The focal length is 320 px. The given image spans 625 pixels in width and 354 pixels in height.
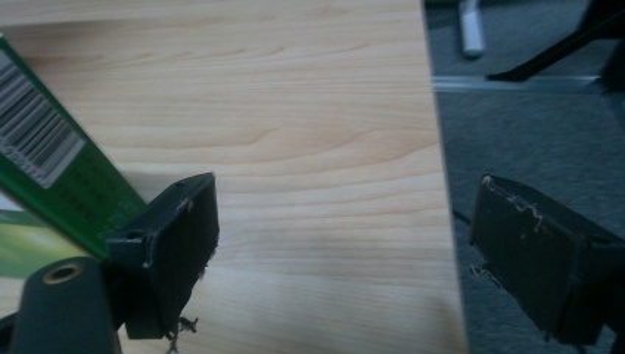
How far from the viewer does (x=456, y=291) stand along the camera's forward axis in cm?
11.6

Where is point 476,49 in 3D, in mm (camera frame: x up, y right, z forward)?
(526, 681, 1316)

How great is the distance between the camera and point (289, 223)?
0.473ft

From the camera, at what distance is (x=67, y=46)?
0.309 m

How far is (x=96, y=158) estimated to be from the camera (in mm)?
114

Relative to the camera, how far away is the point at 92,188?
0.112 m

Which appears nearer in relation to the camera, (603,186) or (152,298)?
(152,298)

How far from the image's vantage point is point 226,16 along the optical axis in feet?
1.022

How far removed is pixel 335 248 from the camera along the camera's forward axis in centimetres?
13.3

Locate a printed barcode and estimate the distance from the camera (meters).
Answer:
(34, 126), 0.093 meters

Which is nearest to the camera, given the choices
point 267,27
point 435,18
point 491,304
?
point 267,27

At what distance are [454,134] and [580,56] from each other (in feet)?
2.060

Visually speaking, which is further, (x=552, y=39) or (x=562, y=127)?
(x=552, y=39)

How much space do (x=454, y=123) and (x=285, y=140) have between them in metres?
1.052

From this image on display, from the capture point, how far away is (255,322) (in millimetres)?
117

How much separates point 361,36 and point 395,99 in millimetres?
88

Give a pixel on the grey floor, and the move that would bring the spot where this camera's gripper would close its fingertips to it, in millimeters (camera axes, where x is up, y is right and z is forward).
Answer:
[531, 139], offset (123, 679, 885)

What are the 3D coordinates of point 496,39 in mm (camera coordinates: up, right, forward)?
(607, 813, 1404)

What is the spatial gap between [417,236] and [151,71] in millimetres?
238
